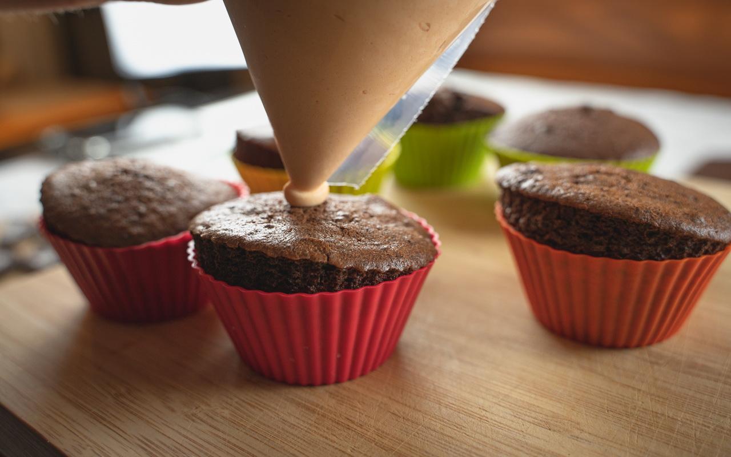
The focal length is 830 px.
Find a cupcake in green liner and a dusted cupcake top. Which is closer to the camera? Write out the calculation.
Cupcake in green liner: pixel (575, 138), depth ≈ 33.7 cm
Dusted cupcake top: pixel (308, 243), depth ≈ 22.7 cm
Compare the depths: 22.7 < 33.7
Closer to the camera: dusted cupcake top
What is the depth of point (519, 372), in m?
0.25
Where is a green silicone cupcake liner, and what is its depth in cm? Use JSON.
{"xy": [543, 158], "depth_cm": 33.3}
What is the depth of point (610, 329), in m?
0.25
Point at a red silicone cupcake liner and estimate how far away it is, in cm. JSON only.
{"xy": [316, 326], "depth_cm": 23.2}
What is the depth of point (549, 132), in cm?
34.5
